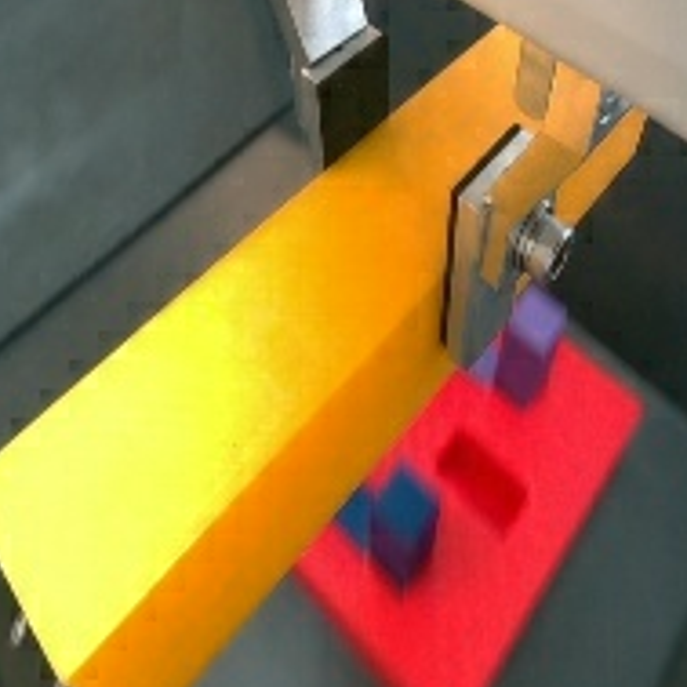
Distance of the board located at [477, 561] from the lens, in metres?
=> The camera is 0.354 m from the board located at [477, 561].
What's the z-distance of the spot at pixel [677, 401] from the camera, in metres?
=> 0.452 m or so.
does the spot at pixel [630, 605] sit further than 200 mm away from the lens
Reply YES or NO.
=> YES
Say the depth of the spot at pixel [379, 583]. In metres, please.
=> About 0.352 m.
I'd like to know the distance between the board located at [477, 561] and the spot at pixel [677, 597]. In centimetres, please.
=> Best guess: 16.4 cm.
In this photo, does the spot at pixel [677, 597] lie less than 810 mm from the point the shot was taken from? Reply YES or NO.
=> YES
